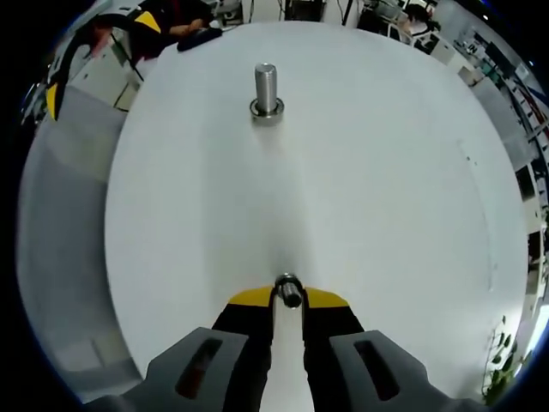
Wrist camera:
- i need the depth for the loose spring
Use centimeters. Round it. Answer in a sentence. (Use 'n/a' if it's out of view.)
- n/a
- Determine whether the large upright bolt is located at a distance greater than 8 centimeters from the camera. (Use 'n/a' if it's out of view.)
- Yes
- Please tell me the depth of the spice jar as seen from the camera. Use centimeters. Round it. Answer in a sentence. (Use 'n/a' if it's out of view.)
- n/a
